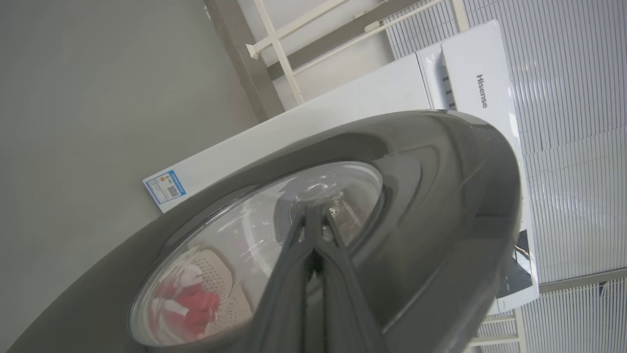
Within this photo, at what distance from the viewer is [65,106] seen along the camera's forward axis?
0.47m

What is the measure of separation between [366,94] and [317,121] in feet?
0.33

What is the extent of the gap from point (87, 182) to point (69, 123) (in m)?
0.13

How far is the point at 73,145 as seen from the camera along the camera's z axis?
47.3 cm

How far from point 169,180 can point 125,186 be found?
103mm

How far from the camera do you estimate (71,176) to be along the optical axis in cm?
46.3

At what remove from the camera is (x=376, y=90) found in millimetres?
429

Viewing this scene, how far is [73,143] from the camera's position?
47.4 centimetres

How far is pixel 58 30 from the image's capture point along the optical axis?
1.523 feet

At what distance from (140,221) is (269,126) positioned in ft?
1.37

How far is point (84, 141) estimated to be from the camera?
493 millimetres

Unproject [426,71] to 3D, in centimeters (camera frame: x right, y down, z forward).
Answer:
(19.2, -20.1, 40.7)

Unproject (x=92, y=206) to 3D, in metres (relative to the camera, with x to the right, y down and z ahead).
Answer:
(-0.478, 0.041, 0.493)

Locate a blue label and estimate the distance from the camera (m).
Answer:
[166,186], 0.593 m

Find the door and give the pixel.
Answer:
(441,196)

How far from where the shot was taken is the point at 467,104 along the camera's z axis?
1.215ft
